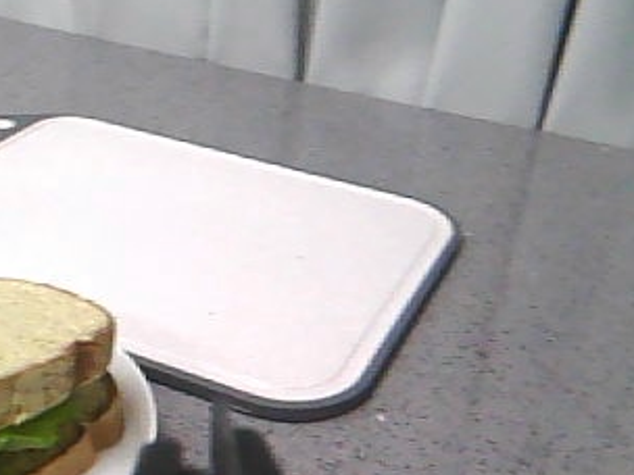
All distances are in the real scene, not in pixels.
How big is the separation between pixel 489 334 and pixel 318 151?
23.6cm

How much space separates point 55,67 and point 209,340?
419mm

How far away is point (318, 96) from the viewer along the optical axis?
2.720 feet

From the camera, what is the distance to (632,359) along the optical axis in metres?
0.54

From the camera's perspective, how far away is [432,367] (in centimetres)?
51.2

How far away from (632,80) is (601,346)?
0.30 metres

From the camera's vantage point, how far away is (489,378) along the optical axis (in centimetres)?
50.9

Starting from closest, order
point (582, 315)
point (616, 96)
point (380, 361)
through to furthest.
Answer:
point (380, 361), point (582, 315), point (616, 96)

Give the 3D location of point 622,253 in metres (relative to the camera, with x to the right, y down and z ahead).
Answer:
(0.180, 0.009, 0.645)

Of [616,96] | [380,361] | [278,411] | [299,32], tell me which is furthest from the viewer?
[299,32]

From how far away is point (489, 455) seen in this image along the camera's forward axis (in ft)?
1.50

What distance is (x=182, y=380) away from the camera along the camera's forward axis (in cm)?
46.5

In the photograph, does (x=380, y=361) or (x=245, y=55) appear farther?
(x=245, y=55)

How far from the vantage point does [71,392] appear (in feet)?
1.29

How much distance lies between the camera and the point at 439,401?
1.603 ft

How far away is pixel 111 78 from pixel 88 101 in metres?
0.05

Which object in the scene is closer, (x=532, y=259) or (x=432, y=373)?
(x=432, y=373)

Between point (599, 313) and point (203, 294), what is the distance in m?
0.21

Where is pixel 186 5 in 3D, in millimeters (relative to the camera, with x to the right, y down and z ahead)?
(-110, -198, 866)

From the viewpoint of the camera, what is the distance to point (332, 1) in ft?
2.69

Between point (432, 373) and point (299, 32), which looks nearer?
point (432, 373)

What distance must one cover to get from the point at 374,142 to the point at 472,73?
11.1 cm

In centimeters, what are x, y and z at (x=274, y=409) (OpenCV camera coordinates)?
(-1.9, 7.6, 45.5)
